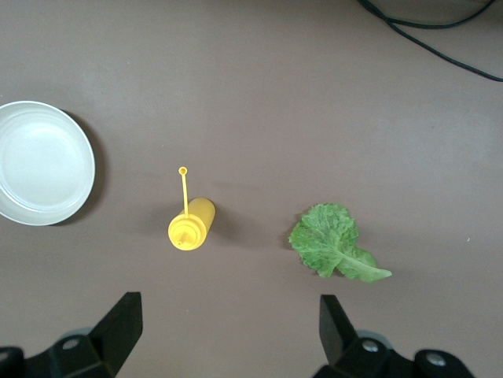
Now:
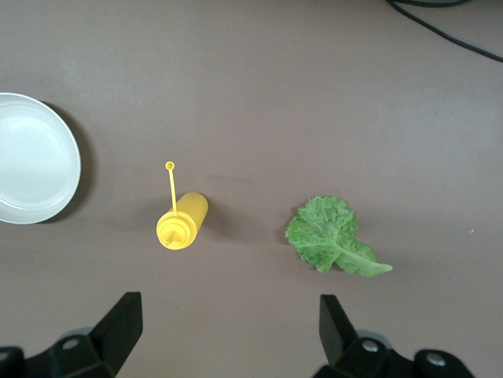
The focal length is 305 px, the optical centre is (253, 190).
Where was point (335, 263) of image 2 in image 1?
[336, 268]
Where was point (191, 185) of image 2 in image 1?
[199, 191]
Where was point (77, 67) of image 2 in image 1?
[95, 78]
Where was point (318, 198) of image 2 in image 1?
[321, 206]
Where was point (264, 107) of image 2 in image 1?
[270, 118]
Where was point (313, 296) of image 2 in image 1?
[315, 300]
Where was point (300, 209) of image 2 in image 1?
[303, 216]
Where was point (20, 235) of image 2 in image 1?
[33, 237]
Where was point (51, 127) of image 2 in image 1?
[68, 134]
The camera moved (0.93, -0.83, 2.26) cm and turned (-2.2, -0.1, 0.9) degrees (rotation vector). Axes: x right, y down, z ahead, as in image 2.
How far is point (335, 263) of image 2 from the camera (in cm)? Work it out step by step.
Match in image 1: (336, 268)
Lens distortion: small
Without the rotation = (336, 268) rotated by (2.2, 0.1, -0.9) degrees = (337, 254)
Disparity in y = 254 - 263 = -9 px, too small to triangulate
Depth ≈ 51.3 cm
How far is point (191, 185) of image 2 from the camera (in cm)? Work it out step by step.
Match in image 1: (199, 191)
Lens distortion: small
Without the rotation = (199, 191) rotated by (2.2, 0.1, -0.9) degrees = (199, 180)
Disparity in x = 199 - 191 = 8 px, too small to triangulate
Depth ≈ 49.0 cm
